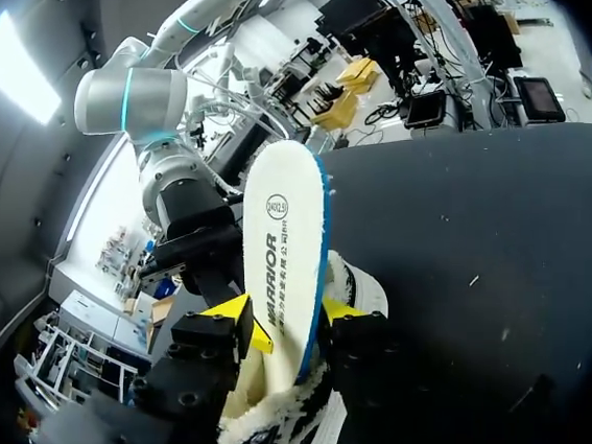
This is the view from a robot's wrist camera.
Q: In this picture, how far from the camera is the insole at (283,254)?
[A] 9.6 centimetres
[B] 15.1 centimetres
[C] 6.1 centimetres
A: [A]
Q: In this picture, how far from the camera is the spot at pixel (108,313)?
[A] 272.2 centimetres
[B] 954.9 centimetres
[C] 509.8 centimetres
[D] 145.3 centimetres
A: [A]
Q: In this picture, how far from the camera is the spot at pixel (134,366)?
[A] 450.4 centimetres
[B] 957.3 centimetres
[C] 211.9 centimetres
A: [C]
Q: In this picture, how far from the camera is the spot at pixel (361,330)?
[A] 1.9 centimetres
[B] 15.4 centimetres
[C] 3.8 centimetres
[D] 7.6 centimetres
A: [D]
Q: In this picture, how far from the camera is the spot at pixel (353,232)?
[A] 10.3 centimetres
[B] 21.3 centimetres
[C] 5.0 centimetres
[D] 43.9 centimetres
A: [B]
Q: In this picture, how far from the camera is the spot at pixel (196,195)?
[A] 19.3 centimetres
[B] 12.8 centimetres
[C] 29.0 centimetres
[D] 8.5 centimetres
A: [A]
